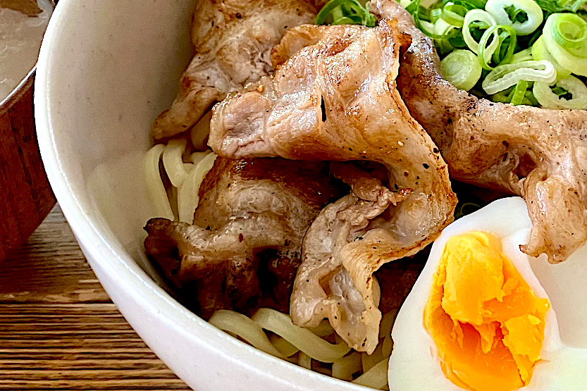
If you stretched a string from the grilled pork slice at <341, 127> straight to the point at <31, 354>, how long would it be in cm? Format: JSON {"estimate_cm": 9.1}
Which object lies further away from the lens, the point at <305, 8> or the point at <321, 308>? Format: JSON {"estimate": "point at <305, 8>"}
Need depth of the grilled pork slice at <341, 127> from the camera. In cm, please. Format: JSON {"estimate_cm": 30.7}
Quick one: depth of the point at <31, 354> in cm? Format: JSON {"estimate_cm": 32.7}
